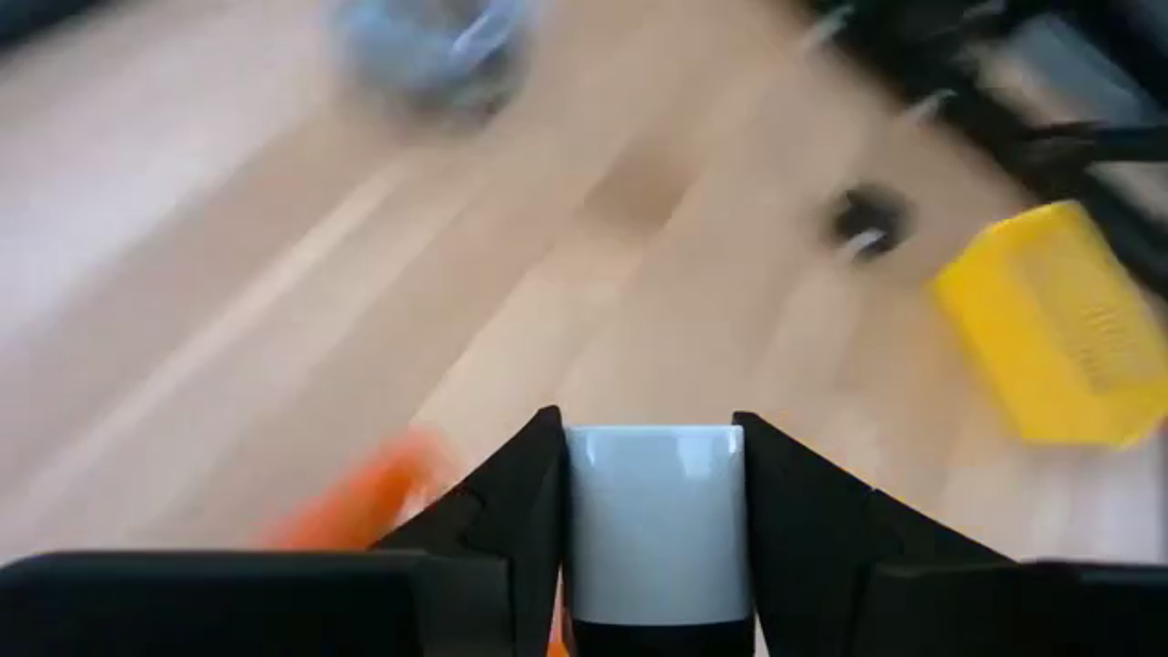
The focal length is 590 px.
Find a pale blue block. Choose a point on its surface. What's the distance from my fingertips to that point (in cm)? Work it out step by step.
Where the fingertips would meet: pixel (644, 438), depth ≈ 11.0 cm
Pale blue block: pixel (656, 521), depth ≈ 8.7 cm
Ahead = object depth − fingertip depth = 8.7 − 11.0 = -2.3 cm
Right of the fingertips ≈ 0.0 cm
Down from the fingertips ≈ 0.8 cm
Total distance = √(ahead² + right² + down²) = √((-2.3)² + 0.0² + 0.8²) = 2.4 cm
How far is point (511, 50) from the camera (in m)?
0.34
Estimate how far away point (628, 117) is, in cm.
39.5
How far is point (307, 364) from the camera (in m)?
0.27
